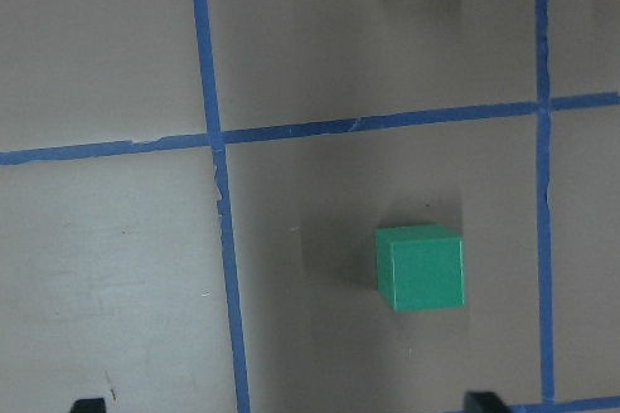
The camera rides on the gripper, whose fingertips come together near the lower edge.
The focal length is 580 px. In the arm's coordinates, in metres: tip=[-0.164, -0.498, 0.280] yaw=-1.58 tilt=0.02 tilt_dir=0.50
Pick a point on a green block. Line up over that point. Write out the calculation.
Green block: at (421, 262)
Going straight down, the gripper lands at: (257, 236)
Error right in the picture ≈ 0.110 m
Error up in the picture ≈ -0.011 m
Picture right, in the arm's axes = (cos(yaw), sin(yaw)) = (cos(-1.58), sin(-1.58)) = (-0.009, -1.000)
Picture up, in the arm's axes = (-sin(yaw), cos(yaw)) = (1.000, -0.009)
Move = error right × picture right + error up × picture up = 0.110 × (-0.009, -1.000) + (-0.011) × (1.000, -0.009) = (-0.012, -0.110) m
Goal = tip + move = (-0.164, -0.498) + (-0.012, -0.110) = (-0.176, -0.608) m
Distance to move = √((-0.012)² + (-0.110)²) = 0.111 m
Lined up before the move (within 0.02 m)? 0.111 ≥ 0.02, so no
